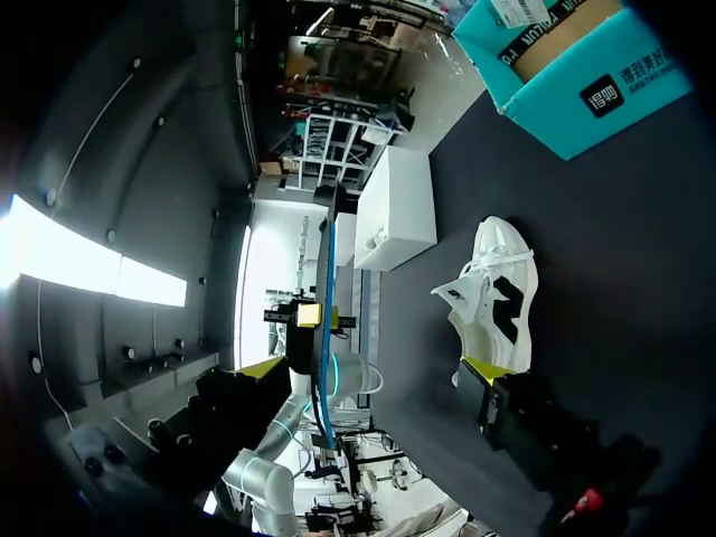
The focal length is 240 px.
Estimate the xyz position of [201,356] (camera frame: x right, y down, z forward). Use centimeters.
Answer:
(-318.0, 149.1, 327.0)

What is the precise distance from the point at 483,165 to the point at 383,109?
314.7 centimetres

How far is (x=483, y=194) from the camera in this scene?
0.435 meters

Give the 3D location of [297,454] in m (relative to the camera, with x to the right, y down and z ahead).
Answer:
(-1.731, 3.992, 3.884)

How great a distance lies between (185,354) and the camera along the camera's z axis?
300.2 cm

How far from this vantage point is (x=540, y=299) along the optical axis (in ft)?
0.960

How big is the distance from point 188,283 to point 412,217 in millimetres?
4429

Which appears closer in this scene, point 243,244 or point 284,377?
point 284,377

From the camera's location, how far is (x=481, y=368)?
89mm

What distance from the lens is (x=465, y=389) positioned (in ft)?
0.308

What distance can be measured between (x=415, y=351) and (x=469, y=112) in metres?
0.693

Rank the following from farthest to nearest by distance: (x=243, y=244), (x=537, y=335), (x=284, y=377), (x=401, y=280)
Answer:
(x=243, y=244)
(x=401, y=280)
(x=537, y=335)
(x=284, y=377)

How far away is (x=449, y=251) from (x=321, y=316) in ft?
1.341

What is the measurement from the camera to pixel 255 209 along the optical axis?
15.408ft

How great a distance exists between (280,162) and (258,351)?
3931 millimetres

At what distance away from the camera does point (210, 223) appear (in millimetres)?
3962

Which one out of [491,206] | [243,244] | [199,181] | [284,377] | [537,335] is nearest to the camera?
[284,377]

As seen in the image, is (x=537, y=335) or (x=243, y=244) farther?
(x=243, y=244)

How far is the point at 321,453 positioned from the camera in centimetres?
407.8

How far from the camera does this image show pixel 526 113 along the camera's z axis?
0.178m

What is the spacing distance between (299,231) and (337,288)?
3.031m

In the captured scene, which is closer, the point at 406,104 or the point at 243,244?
the point at 406,104

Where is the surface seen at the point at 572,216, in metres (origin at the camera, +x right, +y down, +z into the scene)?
(0.281, -0.084, 0.239)
